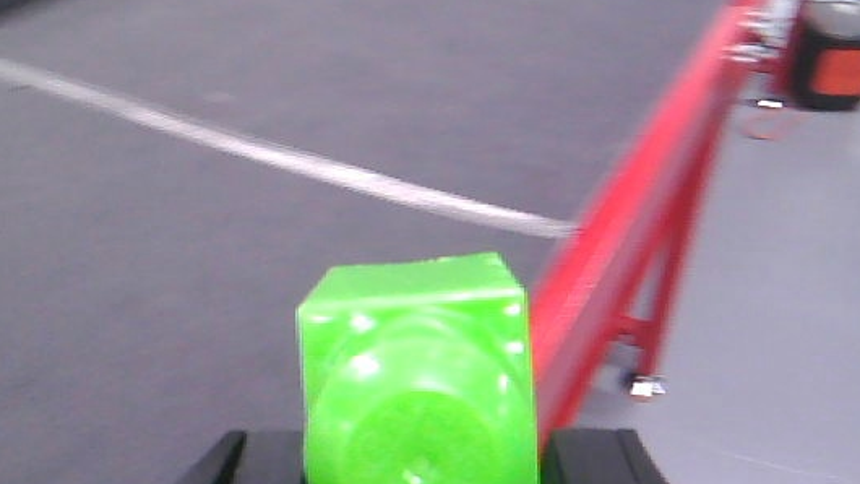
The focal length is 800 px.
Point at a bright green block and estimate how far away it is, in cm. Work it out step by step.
Position in the image: (421, 453)
Edges: (308, 478), (536, 462)
Span in the image = √((536 − 308)² + (478 − 462)²) = 229 px
Real span ≈ 2.9 cm
Distance = focal length × real span ÷ span in the image = 800 × 2.9 ÷ 229 = 10.1 cm
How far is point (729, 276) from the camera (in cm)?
187.9
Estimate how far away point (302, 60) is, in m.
0.96
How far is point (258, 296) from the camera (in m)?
0.61
